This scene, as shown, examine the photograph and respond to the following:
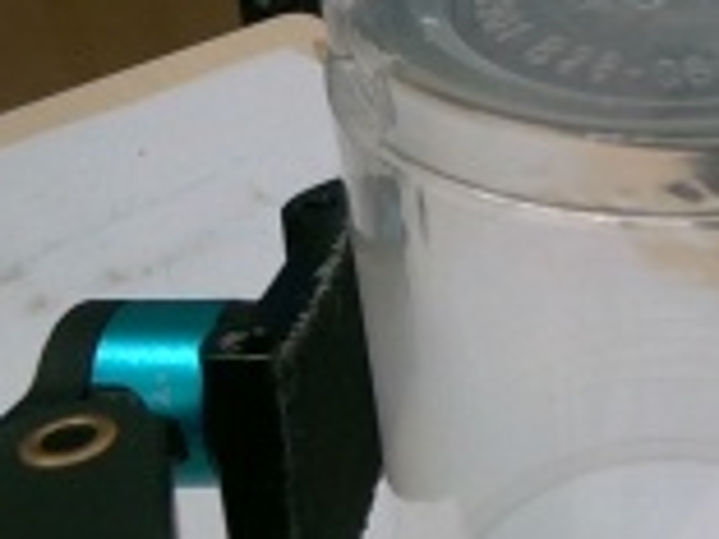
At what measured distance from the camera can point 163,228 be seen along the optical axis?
0.607 metres

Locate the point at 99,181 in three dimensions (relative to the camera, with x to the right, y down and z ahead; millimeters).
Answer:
(-156, -55, 657)

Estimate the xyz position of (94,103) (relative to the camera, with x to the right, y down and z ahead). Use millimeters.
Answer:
(-185, -121, 763)

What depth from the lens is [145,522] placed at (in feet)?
0.206

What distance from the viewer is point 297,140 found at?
0.672m

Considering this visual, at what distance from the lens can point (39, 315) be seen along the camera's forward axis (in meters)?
0.555

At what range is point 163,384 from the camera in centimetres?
8.2

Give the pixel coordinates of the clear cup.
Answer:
[693,264]

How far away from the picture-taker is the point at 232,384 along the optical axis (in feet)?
0.253

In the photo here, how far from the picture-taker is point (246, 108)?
716 mm

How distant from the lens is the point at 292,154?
658mm
